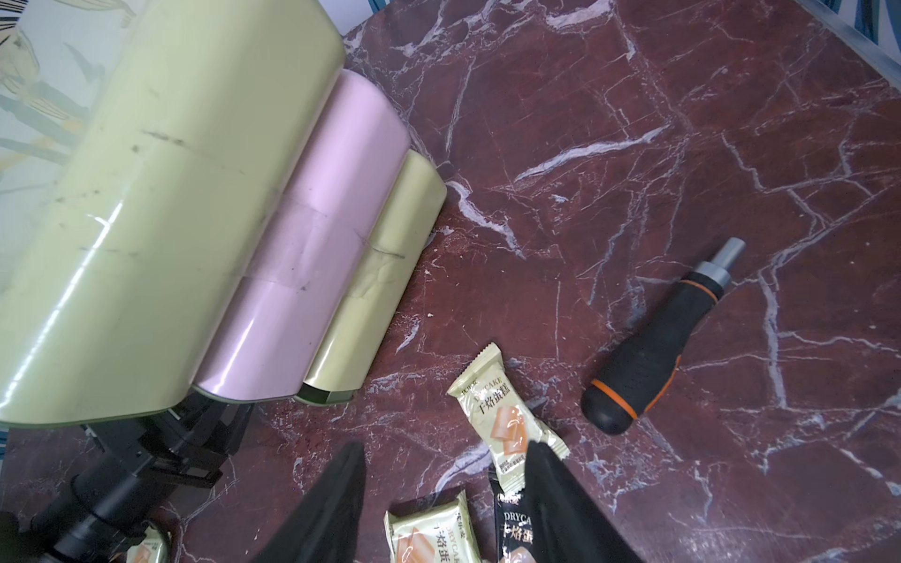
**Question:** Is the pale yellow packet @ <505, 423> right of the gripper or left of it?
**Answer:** right

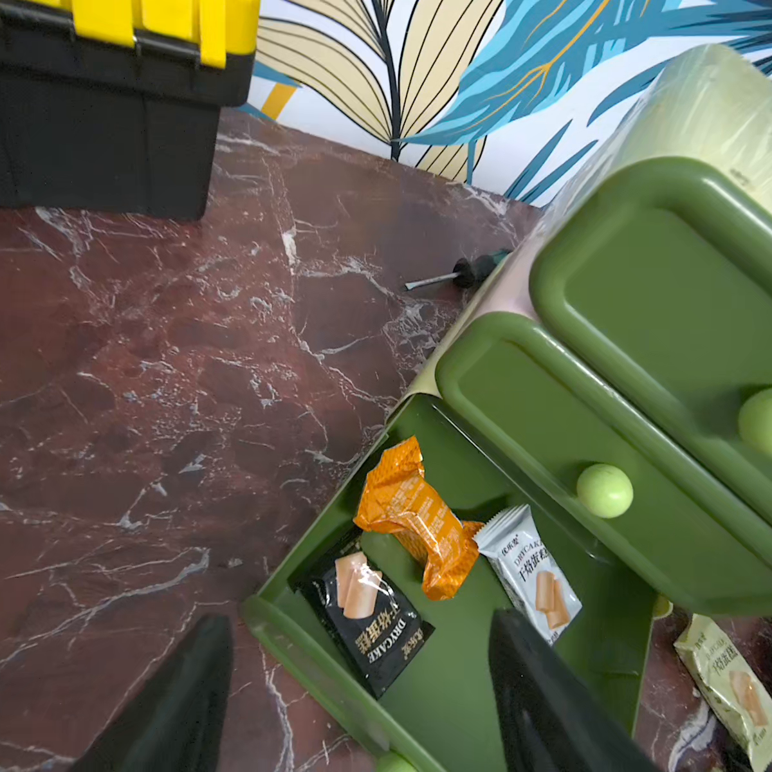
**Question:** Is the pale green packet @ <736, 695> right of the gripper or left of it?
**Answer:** right

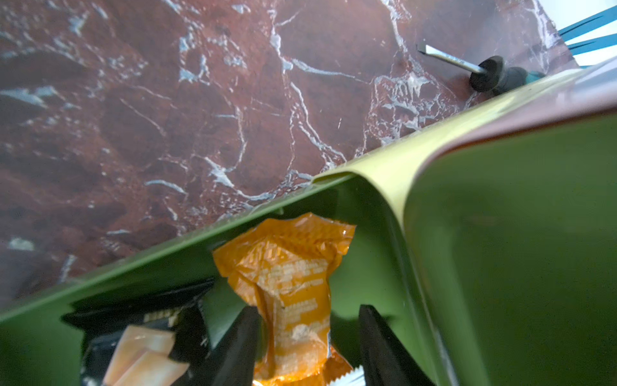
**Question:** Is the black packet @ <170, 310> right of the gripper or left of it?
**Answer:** left

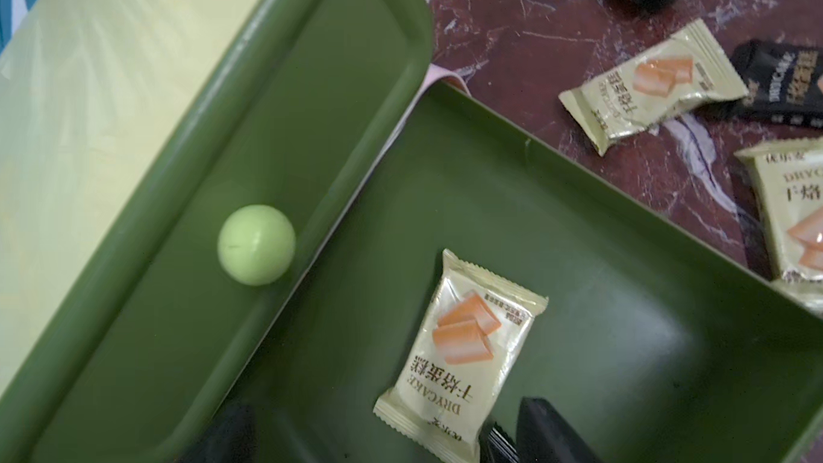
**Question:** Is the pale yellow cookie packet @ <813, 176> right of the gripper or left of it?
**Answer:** right

